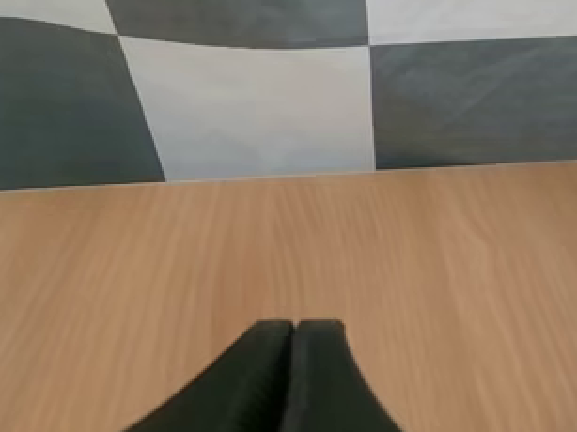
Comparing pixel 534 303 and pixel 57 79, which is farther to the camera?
pixel 57 79

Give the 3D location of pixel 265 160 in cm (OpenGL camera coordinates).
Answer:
(-1.3, 3.5, -46.4)

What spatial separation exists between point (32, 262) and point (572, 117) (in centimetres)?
32.0

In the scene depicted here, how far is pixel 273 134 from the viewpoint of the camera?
45.4 cm

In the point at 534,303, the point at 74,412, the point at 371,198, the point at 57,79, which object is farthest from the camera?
the point at 57,79

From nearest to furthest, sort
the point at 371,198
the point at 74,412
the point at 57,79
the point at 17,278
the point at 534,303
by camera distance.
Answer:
the point at 74,412 < the point at 534,303 < the point at 17,278 < the point at 371,198 < the point at 57,79

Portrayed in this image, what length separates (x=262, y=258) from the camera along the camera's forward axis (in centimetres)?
38.4

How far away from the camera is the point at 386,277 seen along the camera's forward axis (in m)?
0.361

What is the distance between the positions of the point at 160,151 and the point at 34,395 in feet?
0.634

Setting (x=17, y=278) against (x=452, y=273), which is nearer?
(x=452, y=273)

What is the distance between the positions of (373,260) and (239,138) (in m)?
0.131

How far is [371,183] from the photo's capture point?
0.438m

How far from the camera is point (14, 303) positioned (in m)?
0.374

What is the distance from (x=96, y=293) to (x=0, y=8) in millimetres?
188

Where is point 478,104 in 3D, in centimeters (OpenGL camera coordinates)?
(11.6, 6.8, -43.4)

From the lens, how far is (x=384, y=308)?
342 mm

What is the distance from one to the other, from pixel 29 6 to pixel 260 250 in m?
0.199

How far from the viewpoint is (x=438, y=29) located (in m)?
0.421

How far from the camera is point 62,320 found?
0.359m

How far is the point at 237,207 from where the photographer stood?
0.428 m

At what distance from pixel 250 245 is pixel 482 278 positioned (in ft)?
0.404

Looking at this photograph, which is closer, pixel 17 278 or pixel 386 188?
pixel 17 278

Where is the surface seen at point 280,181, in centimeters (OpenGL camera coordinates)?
(-0.3, 2.1, -44.9)
